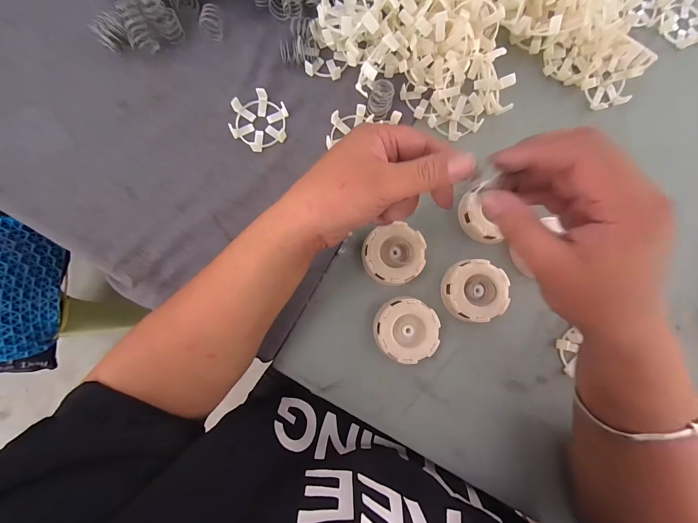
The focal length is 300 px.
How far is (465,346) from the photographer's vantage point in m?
0.307

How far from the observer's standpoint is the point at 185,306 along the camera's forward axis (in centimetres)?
22.9

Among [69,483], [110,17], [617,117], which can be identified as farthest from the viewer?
[617,117]

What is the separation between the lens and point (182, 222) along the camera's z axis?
30.5cm

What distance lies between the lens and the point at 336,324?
1.015ft

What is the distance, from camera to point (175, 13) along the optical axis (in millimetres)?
300

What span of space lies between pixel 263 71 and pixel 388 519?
42.2 cm

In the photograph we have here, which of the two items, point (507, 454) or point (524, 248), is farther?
point (507, 454)

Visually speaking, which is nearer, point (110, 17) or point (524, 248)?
point (524, 248)

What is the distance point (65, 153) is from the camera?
12.04 inches

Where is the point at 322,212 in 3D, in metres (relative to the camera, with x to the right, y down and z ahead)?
(-0.018, -0.033, 0.197)

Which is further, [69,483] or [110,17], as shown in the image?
[110,17]

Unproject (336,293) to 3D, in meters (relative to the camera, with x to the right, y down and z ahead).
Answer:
(-0.013, 0.033, 0.311)

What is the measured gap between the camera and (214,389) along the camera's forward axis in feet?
0.817

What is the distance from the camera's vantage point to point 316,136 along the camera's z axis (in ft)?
1.021

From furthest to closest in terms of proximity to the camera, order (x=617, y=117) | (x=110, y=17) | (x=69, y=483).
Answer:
(x=617, y=117) → (x=110, y=17) → (x=69, y=483)

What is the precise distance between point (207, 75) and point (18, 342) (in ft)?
1.887

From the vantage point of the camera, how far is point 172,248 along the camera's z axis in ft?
0.977

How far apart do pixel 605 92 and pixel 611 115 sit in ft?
0.083

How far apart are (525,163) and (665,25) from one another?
1.168 feet

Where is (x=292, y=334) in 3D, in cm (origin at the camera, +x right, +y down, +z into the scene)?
(-5.8, 7.5, 30.5)

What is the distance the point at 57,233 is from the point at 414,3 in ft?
1.336

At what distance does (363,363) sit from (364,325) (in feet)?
0.128
